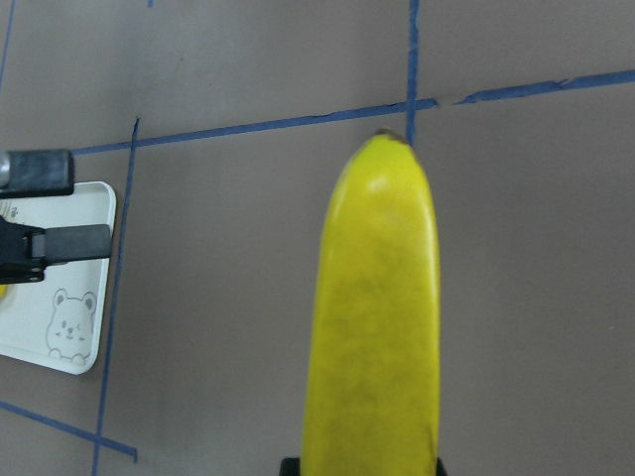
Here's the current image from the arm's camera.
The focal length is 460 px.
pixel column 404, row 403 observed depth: 11.9 centimeters
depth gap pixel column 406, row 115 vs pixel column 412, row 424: 32.8 centimeters
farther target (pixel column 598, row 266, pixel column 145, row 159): pixel column 145, row 159
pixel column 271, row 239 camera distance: 50.5 centimeters
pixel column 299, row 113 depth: 51.0 centimeters
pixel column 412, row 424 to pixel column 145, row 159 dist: 59.1 centimeters
